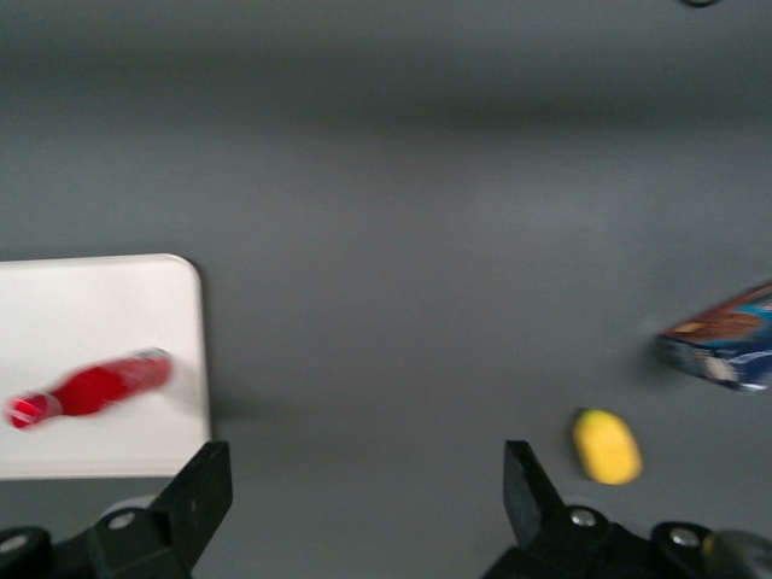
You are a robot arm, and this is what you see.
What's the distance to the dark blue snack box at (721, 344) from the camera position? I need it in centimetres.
About 43.1 centimetres.
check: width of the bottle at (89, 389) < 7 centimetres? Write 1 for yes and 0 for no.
1
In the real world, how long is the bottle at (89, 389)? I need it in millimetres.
That's around 176 millimetres.
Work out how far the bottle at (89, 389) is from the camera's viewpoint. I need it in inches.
Roughly 17.2 inches from the viewpoint.
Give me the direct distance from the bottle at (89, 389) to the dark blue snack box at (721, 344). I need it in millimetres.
Estimated: 597 millimetres.
